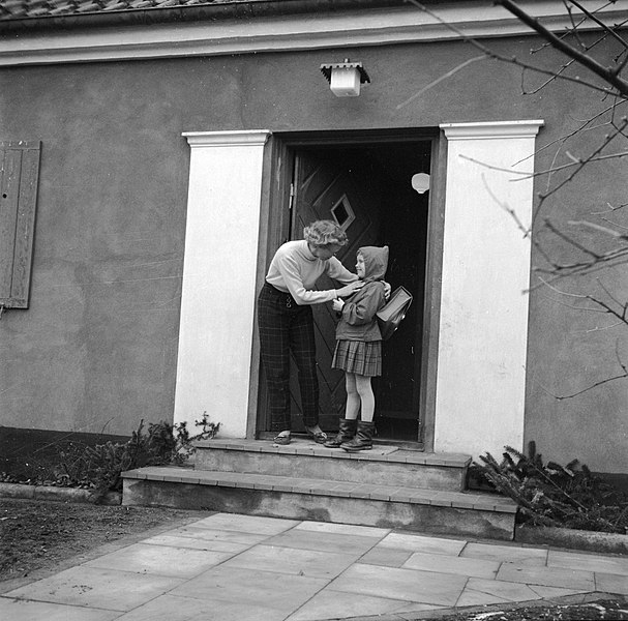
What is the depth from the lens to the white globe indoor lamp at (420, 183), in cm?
1021.1
